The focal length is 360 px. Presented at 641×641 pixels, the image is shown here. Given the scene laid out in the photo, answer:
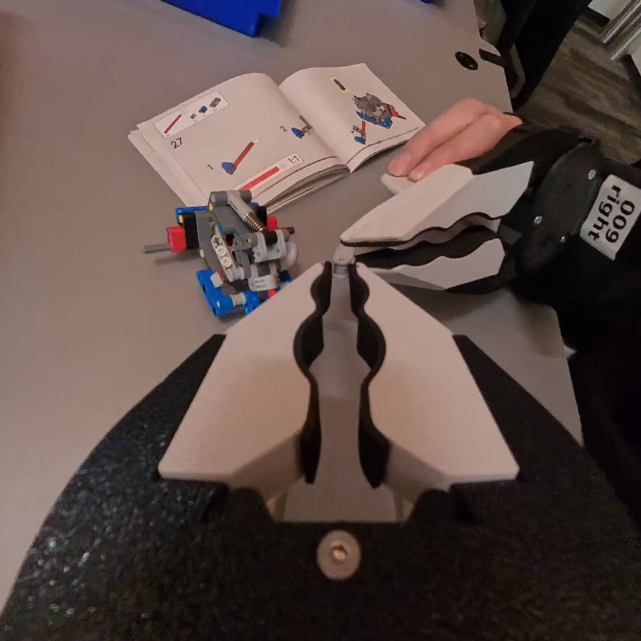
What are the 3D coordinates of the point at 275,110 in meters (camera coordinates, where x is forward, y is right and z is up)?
(0.282, -0.034, 0.166)

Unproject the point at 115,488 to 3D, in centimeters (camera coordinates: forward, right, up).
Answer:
(6.5, -3.4, -2.8)

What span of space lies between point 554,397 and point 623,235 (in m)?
0.146

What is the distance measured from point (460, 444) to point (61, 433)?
0.196 meters

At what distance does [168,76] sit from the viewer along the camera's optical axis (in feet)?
0.970

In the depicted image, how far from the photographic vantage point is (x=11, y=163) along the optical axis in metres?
0.232

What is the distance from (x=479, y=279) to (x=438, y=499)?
169mm

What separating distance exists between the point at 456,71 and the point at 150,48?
35.4cm

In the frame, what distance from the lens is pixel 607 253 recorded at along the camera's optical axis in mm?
197

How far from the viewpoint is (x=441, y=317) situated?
11.09 inches

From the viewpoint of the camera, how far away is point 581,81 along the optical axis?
2385 mm

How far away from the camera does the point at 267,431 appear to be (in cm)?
7.3

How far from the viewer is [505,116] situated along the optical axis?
0.646 ft

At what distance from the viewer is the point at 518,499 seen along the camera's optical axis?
0.060 metres

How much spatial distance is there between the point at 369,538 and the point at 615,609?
0.109 ft

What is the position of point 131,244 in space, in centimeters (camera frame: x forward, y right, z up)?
(23.4, -11.6, 4.8)

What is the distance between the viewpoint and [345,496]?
8.35 inches
